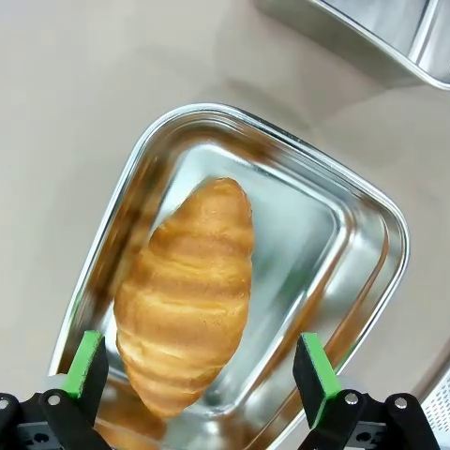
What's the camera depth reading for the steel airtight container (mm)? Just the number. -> 167
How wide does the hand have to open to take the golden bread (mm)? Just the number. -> 66
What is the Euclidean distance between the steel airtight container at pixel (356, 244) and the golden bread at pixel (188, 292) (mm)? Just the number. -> 90
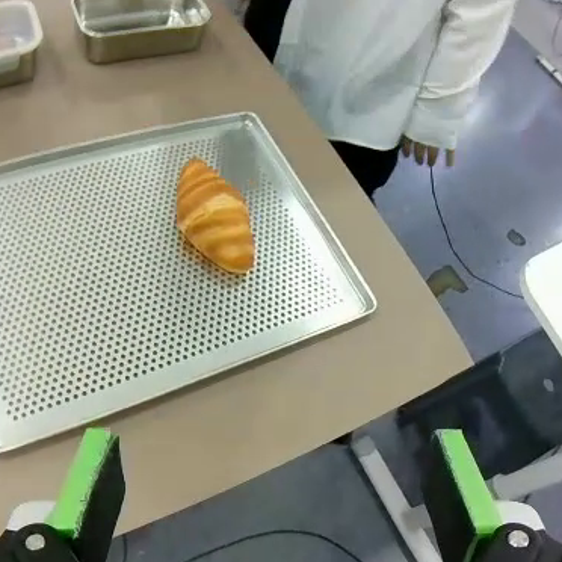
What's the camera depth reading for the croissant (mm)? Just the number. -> 535
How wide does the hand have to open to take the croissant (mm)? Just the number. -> 73
